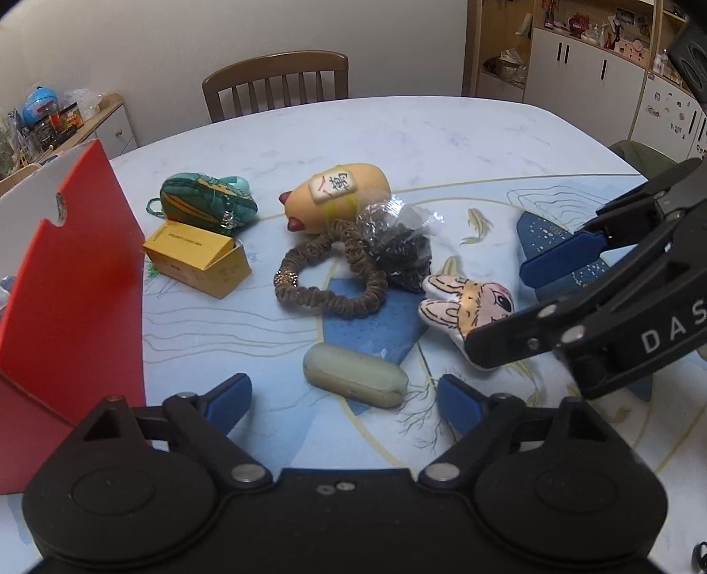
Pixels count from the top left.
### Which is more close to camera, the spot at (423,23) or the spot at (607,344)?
Looks like the spot at (607,344).

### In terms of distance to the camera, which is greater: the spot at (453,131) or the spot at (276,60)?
The spot at (276,60) is more distant.

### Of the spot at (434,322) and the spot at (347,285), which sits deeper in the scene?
That would be the spot at (347,285).

